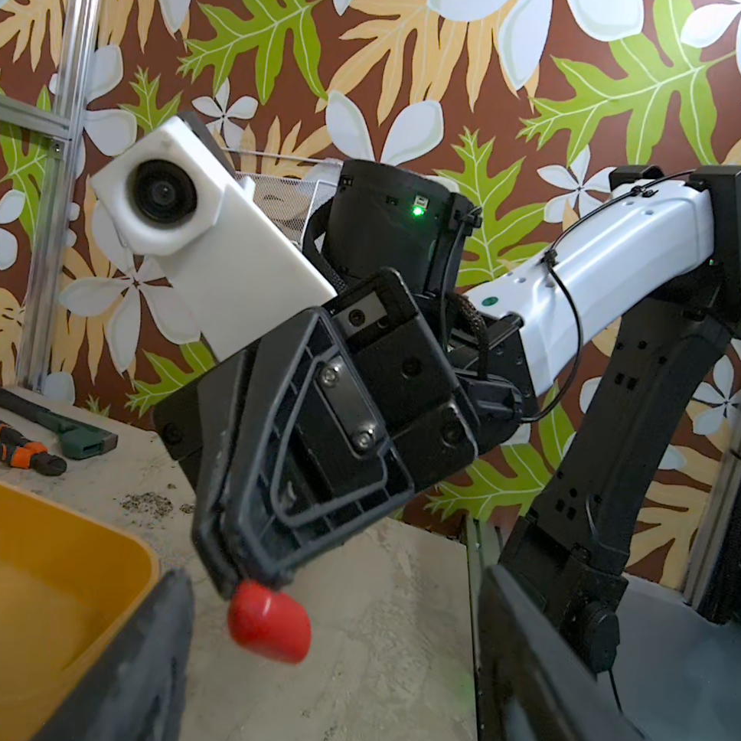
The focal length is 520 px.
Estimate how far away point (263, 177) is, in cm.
75.6
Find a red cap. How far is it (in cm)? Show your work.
Location: (270, 625)
Opposite edges: (229, 606), (311, 640)
Size in pixels = sqrt((311 - 229)^2 + (640 - 606)^2) = 89 px
Real size ≈ 1.7 cm
Distance from the camera = focal length * real size / size in pixels = 520 * 1.7 / 89 = 9.9 cm
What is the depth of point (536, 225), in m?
0.674
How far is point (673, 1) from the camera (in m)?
0.615
